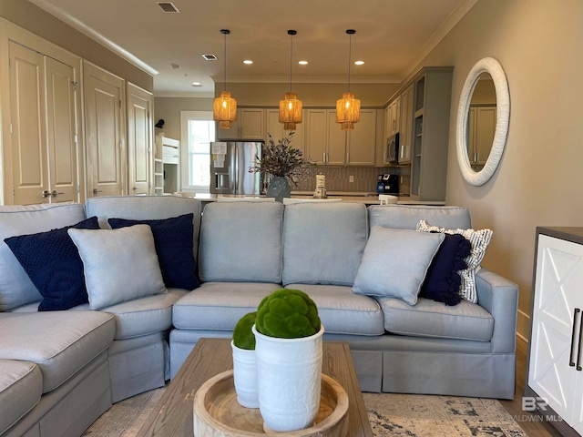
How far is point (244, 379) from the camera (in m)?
1.183
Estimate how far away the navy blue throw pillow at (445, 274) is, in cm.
230.9
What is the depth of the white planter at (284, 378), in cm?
102.8
